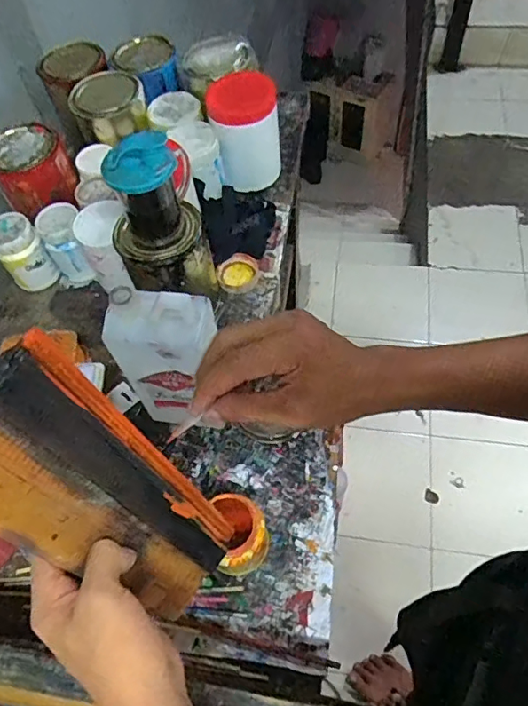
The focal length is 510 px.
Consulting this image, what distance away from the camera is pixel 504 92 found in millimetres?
2158

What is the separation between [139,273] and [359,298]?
115.0 centimetres

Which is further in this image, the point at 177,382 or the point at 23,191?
the point at 23,191

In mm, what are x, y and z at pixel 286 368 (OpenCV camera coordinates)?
(14, 10, 317)

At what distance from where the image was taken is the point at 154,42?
0.835 m

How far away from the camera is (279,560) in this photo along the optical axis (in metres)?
0.544

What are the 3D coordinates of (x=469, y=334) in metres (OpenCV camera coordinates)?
(0.658, -0.059, 1.641)

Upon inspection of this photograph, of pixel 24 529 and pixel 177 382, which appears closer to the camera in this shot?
pixel 24 529

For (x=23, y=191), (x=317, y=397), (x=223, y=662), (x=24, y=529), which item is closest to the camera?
(x=24, y=529)

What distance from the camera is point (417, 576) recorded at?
127.4 centimetres

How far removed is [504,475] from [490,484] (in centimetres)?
4.2

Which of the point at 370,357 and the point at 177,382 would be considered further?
the point at 177,382

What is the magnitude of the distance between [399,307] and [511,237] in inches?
17.75

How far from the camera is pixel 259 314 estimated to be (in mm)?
717

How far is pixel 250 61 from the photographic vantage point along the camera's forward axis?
786 mm

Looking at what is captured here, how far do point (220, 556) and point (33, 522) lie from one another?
196 mm

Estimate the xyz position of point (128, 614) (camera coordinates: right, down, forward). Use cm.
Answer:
(-7.8, 15.1, 29.0)

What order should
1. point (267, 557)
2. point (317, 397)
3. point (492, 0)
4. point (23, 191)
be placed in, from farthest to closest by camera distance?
point (492, 0) > point (23, 191) > point (267, 557) > point (317, 397)

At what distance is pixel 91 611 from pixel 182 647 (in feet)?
0.879

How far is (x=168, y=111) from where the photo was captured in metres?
0.786

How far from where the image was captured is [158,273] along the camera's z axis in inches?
23.85

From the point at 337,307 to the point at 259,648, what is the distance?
1.257m

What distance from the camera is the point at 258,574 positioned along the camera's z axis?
537 millimetres
